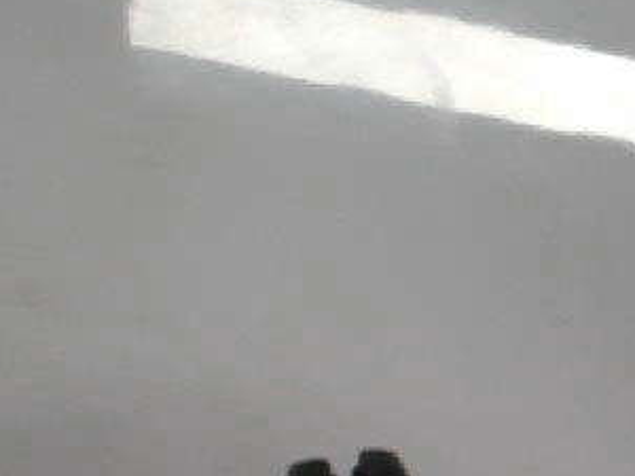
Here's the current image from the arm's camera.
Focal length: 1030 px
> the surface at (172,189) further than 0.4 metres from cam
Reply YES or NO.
NO
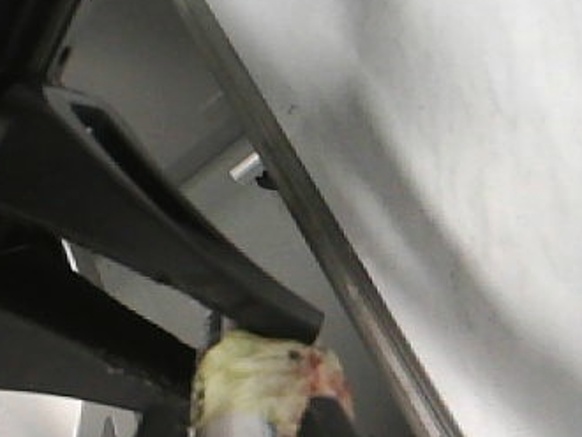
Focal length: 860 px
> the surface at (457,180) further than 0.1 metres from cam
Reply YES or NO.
YES
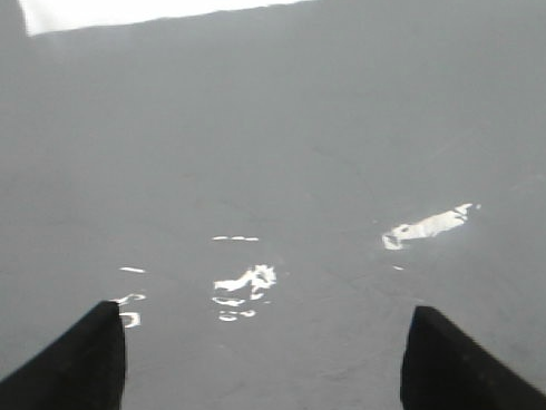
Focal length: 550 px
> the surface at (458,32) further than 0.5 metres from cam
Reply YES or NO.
NO
